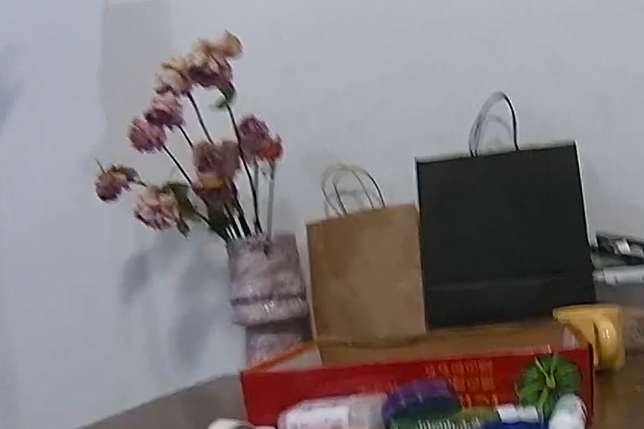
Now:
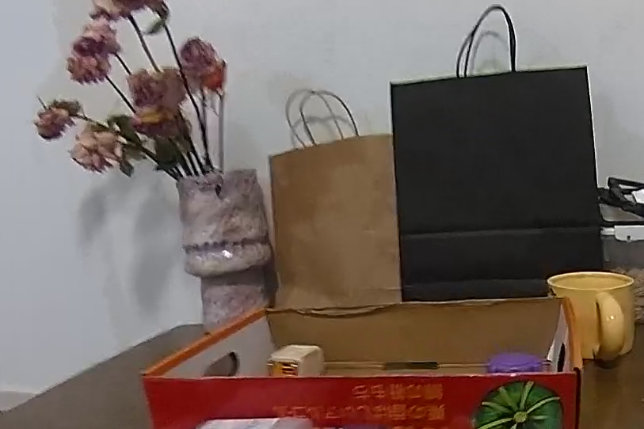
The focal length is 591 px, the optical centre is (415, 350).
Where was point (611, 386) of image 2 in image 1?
[608, 392]
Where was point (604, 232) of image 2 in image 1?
[595, 277]
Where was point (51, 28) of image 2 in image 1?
[97, 102]
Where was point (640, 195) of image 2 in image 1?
[623, 246]
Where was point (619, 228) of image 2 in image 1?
[608, 272]
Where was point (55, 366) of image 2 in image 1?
[90, 417]
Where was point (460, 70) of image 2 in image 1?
[472, 149]
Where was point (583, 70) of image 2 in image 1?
[573, 146]
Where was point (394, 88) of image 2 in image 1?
[419, 164]
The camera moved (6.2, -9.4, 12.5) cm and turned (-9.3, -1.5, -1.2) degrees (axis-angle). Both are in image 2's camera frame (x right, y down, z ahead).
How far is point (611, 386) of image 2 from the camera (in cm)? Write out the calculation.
Match in image 1: (608, 392)
Lens distortion: too large to triangulate
Depth by eye ≈ 52.0 cm
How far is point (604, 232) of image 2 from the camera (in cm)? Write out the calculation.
Match in image 1: (595, 277)
Lens distortion: too large to triangulate
Depth by eye ≈ 68.0 cm
